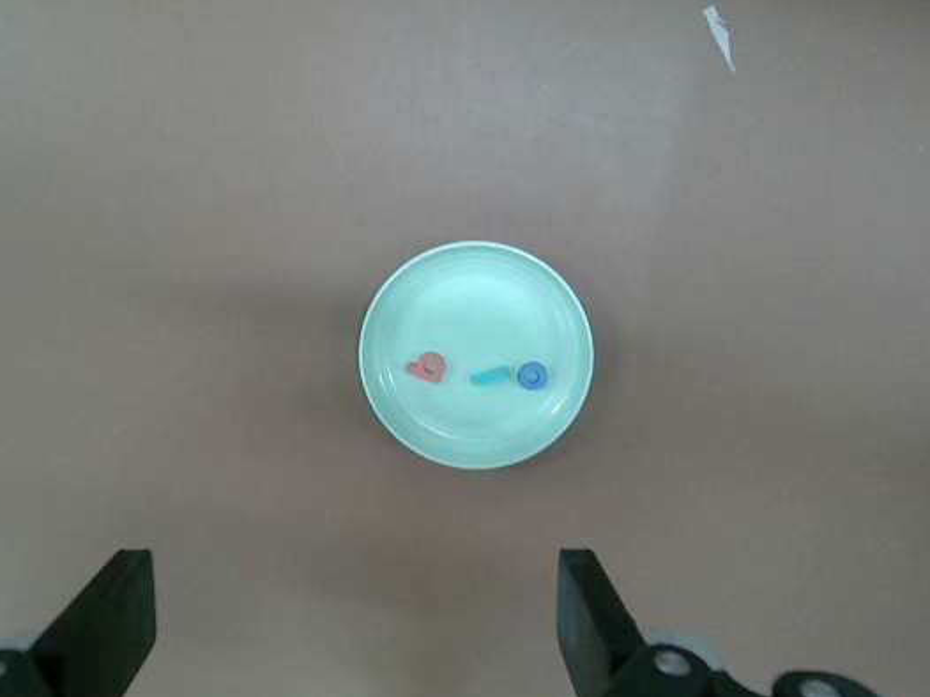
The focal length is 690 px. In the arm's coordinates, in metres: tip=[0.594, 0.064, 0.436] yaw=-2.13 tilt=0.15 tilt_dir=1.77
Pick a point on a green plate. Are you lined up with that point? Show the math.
Green plate: at (480, 305)
Going straight down, the gripper lands at: (446, 278)
Offset right in the picture ~ 0.028 m
Offset up in the picture ~ -0.024 m
Picture right, in the arm's axes = (cos(yaw), sin(yaw)) = (cos(-2.13), sin(-2.13)) = (-0.531, -0.848)
Picture up, in the arm's axes = (-sin(yaw), cos(yaw)) = (0.848, -0.531)
Move = offset right * picture right + offset up * picture up = 0.028 * (-0.531, -0.848) + (-0.024) * (0.848, -0.531) = (-0.035, -0.011) m
Target = tip + move = (0.594, 0.064) + (-0.035, -0.011) = (0.559, 0.053) m
Length of the move = sqrt((-0.035)**2 + (-0.011)**2) = 0.037 m
Lined up (within 0.02 m)? 0.037 >= 0.02, so no
